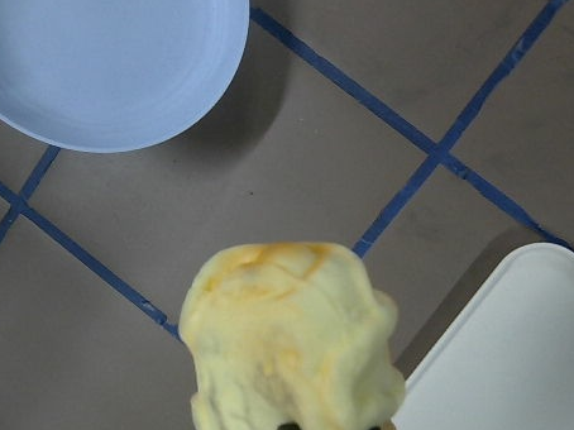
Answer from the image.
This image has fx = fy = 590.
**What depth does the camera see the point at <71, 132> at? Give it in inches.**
About 17.2 inches.

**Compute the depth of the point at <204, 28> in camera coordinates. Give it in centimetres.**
About 44.4 centimetres.

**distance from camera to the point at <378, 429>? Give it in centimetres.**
About 15.1 centimetres.

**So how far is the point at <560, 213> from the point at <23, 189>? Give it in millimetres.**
About 420 millimetres.

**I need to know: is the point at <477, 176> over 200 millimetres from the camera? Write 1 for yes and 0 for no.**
1

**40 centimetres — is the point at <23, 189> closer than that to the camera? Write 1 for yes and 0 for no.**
0

